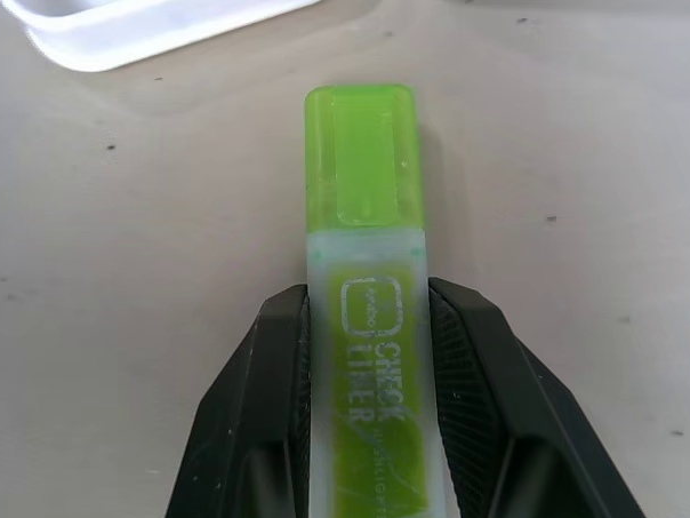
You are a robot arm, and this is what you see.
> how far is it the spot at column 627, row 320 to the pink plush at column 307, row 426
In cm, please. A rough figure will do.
Not in this picture
> At what distance from the camera does the green marker at column 362, row 233 appear, in cm? A rough figure will do.
9 cm
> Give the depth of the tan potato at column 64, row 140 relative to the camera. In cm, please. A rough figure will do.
Tan potato not visible
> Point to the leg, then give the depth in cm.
Can't see any leg
